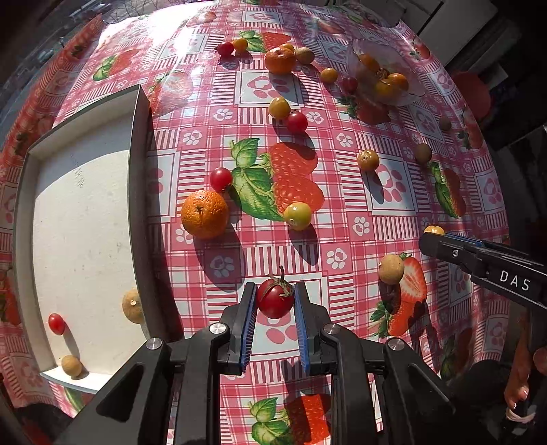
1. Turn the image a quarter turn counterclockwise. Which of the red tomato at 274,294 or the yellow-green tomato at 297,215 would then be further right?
The red tomato
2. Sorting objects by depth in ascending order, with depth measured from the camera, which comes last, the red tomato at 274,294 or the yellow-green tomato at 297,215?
The yellow-green tomato
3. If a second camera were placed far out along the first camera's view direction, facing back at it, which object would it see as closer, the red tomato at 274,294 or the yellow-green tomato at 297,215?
The yellow-green tomato
